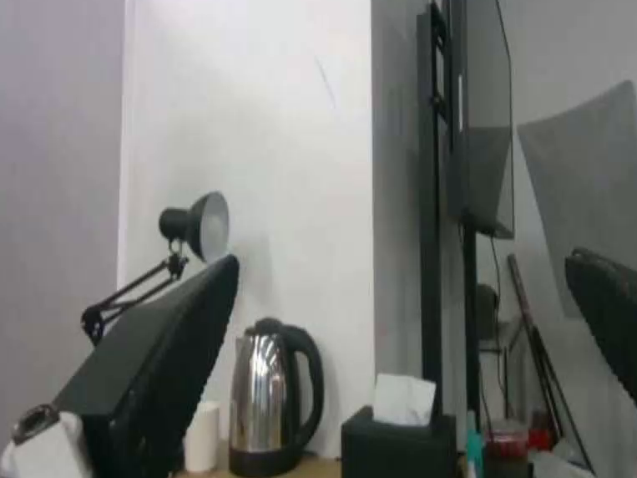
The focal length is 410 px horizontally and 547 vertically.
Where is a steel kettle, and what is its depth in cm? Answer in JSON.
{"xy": [268, 438], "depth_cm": 82.0}
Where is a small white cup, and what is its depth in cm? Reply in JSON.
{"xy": [201, 440], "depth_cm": 82.3}
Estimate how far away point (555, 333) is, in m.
2.791
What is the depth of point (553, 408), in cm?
253.6
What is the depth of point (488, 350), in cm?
182.7
